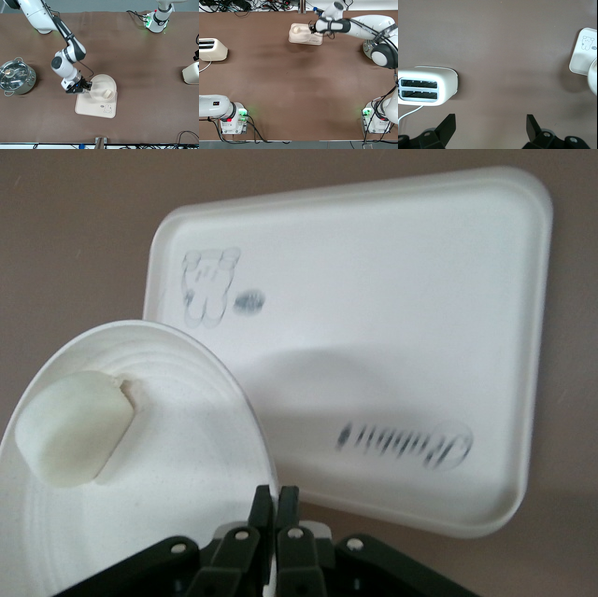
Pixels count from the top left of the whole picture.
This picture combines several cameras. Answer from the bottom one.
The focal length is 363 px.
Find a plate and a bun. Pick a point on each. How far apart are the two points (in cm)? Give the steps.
Plate: at (168, 466), depth ~ 19.3 cm
Bun: at (75, 428), depth ~ 18.4 cm
Offset across the image ~ 5.0 cm
Depth offset = 19.3 - 18.4 = 0.9 cm
Straight-line distance = sqrt(offset across the image**2 + depth offset**2) = sqrt(5.0**2 + 0.9**2) = 5.1 cm
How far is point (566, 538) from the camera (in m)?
0.206
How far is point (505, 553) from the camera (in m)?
0.217
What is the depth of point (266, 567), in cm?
12.6
